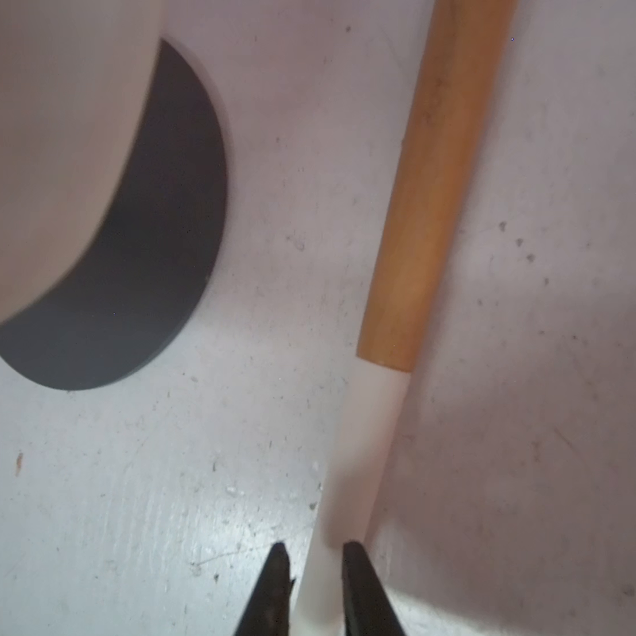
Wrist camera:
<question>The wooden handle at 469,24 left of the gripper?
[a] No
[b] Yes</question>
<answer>[a] No</answer>
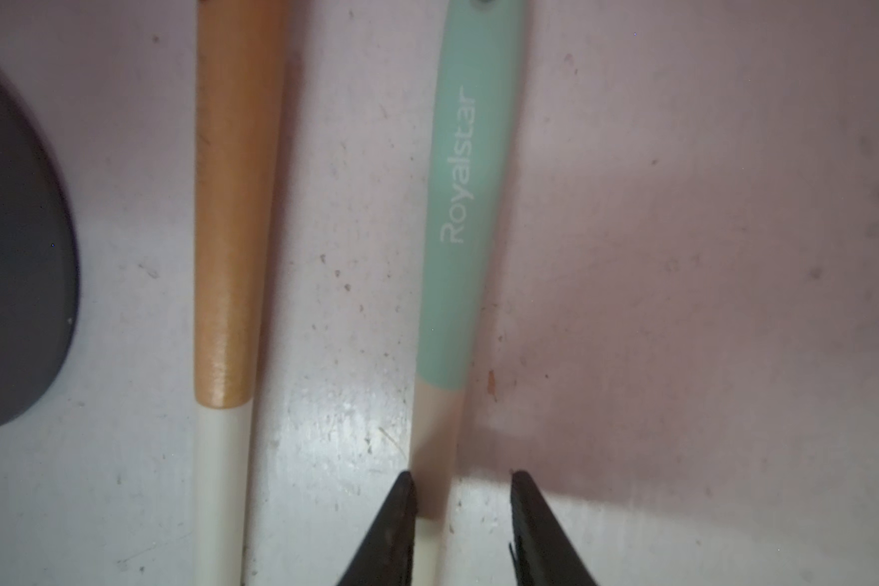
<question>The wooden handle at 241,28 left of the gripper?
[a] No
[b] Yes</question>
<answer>[b] Yes</answer>
